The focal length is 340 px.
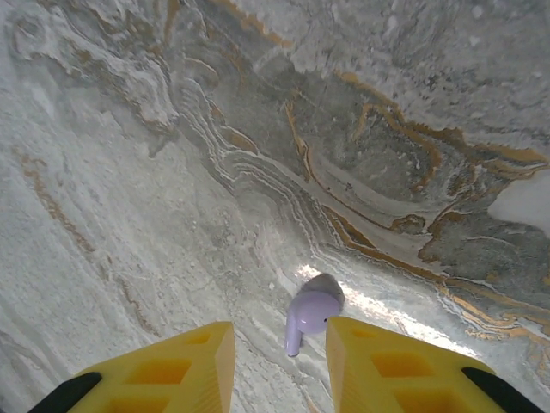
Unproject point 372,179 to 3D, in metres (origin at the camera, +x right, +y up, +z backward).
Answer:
(0.031, 0.009, -0.107)

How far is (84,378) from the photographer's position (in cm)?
6.3

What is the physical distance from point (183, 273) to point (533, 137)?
0.439ft

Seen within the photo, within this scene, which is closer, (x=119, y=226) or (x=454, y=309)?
(x=454, y=309)

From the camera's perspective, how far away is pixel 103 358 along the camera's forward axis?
0.620ft

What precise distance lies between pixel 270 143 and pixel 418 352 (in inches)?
3.08

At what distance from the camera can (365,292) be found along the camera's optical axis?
117 millimetres

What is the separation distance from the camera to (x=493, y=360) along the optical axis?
0.345 feet

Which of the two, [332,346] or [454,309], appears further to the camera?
[454,309]

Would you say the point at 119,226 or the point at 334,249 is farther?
the point at 119,226

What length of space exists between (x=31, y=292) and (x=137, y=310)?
8.7cm

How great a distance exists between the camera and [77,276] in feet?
0.59

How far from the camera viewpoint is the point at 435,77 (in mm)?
93

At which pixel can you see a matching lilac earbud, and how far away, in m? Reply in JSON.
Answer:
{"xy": [314, 308], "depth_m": 0.121}

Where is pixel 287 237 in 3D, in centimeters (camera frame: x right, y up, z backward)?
(0.4, -1.1, -12.4)

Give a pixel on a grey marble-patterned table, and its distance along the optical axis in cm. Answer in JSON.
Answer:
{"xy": [172, 215], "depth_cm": 14.3}

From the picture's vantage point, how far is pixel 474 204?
97 millimetres

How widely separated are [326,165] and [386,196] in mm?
22

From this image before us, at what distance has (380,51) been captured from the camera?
97mm
